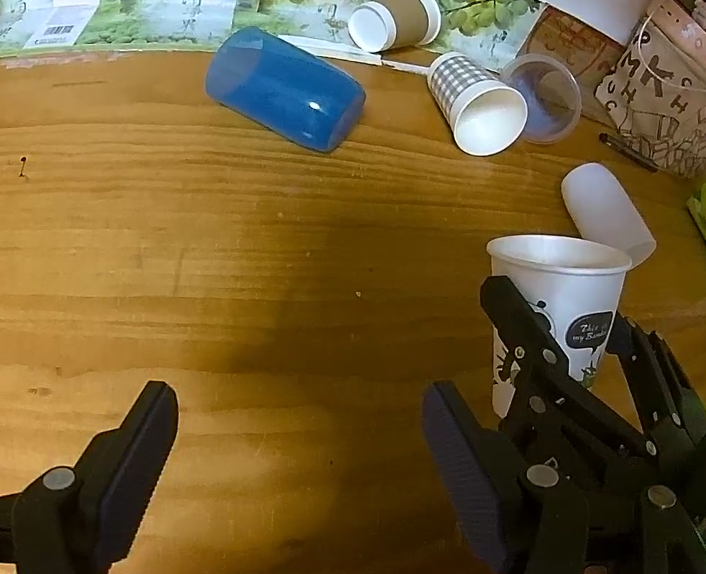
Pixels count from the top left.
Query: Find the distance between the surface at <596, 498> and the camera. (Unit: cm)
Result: 7.7
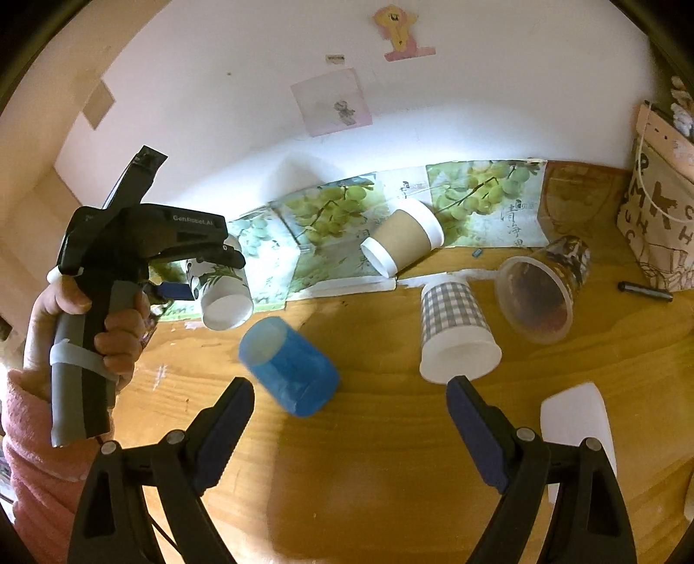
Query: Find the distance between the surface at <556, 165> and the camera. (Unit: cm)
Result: 22.4
